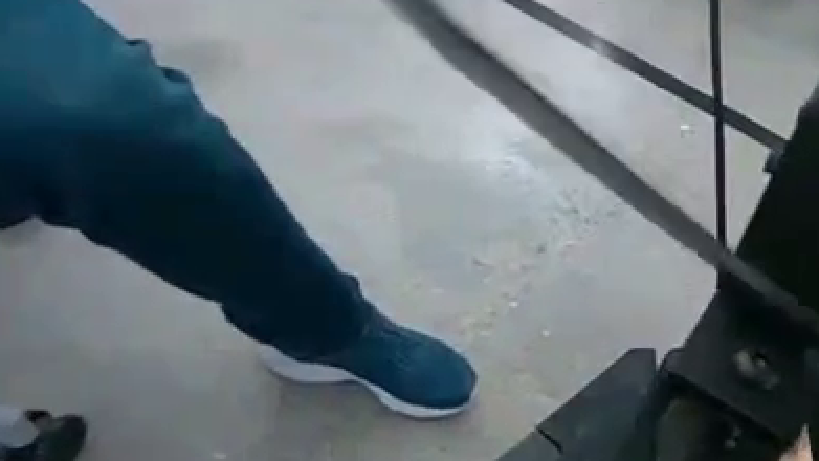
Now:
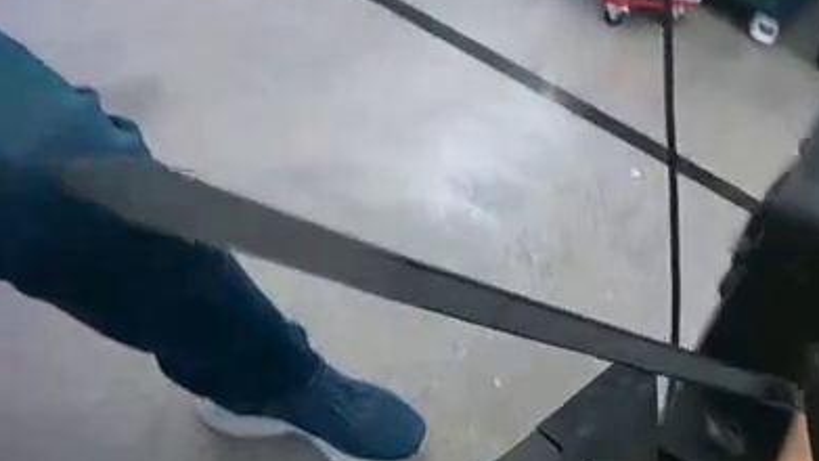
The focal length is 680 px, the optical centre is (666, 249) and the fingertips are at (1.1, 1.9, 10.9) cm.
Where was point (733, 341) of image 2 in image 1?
[768, 252]
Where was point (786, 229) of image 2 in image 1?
out of view
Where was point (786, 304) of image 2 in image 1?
out of view
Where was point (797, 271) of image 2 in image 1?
out of view
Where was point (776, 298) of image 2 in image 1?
[812, 206]
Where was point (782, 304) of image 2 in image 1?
[818, 217]
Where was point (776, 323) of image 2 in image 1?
[811, 239]
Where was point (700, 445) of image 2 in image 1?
[726, 376]
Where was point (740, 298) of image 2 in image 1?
[772, 204]
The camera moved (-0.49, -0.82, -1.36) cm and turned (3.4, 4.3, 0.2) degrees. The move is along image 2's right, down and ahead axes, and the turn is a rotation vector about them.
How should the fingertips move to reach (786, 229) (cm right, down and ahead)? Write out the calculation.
Same point in image 1: out of view, so can't triangulate
Depth by eye ≈ 11.3 cm
Right of the camera = (x - centre x) · depth / focal length = (786 - 666) · 11.3 / 680 = 2.0 cm
Down from the camera = (y - centre y) · depth / focal length = (229 - 249) · 11.3 / 680 = -0.3 cm
Offset = (right, down, depth) - fingertips = (2.0, -0.3, 11.3) - (1.1, 1.9, 10.9) = (0.9, -2.2, 0.4) cm
If I closed now, would that point be between the fingertips? no
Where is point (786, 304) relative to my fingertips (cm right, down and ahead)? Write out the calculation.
Same point in image 1: out of view, so can't triangulate
Depth by eye ≈ 11.9 cm
Right of the camera = (x - centre x) · depth / focal length = (786 - 666) · 11.9 / 680 = 2.1 cm
Down from the camera = (y - centre y) · depth / focal length = (304 - 249) · 11.9 / 680 = 1.0 cm
Offset = (right, down, depth) - fingertips = (2.1, 1.0, 11.9) - (1.1, 1.9, 10.9) = (1.0, -0.9, 1.0) cm
If I closed now, would that point be between the fingertips? maybe
